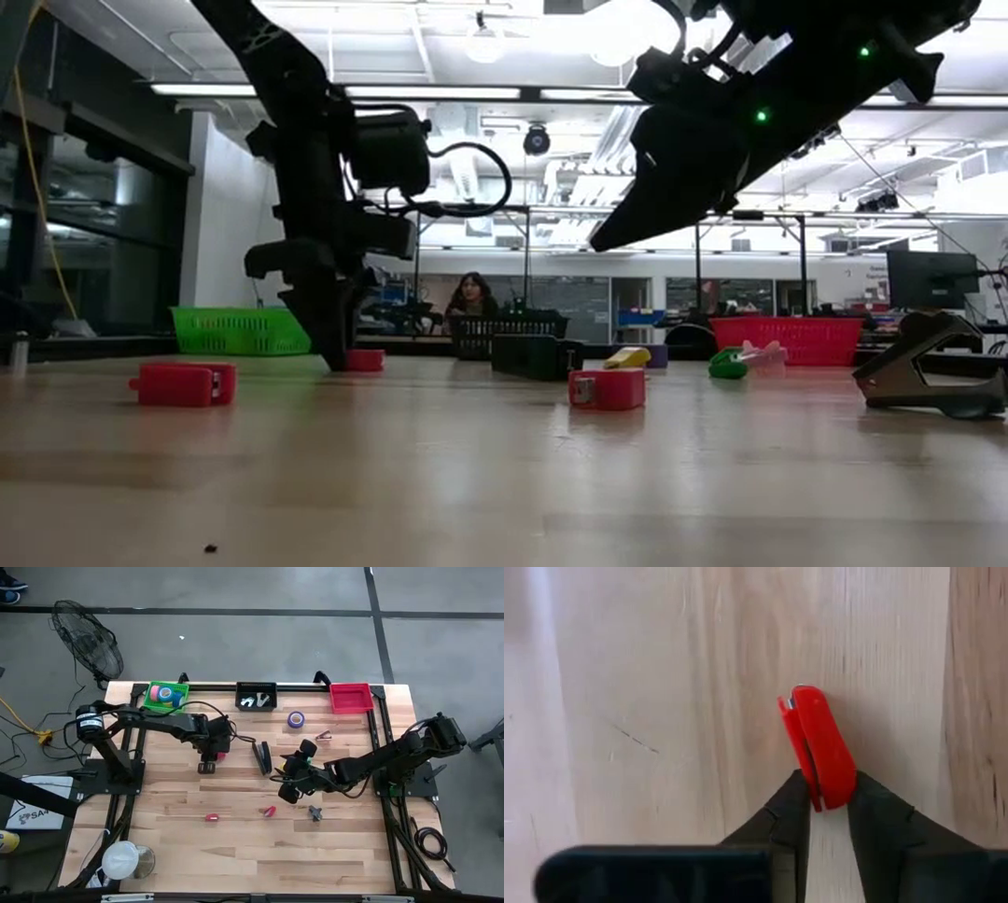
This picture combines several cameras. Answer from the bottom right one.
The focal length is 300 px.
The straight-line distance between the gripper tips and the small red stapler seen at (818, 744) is 1in.
